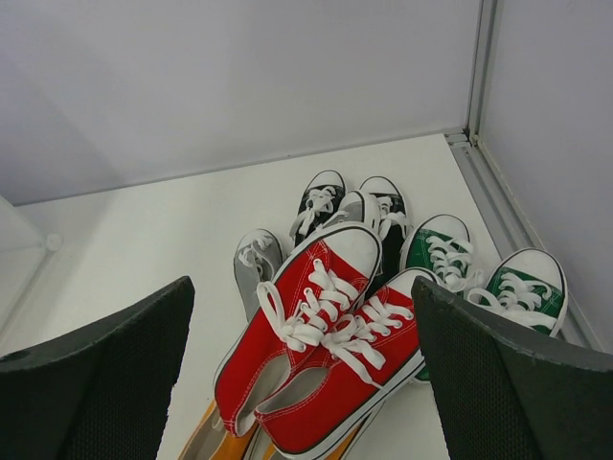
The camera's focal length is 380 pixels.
In Hebrew reading order, which of the green sneaker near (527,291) or the grey shoe near (259,256) would be read last?
Answer: The grey shoe
Which way in the image should the green sneaker be dragged so it ends up nearer the red shoe near (322,280), left or right?
Answer: Left
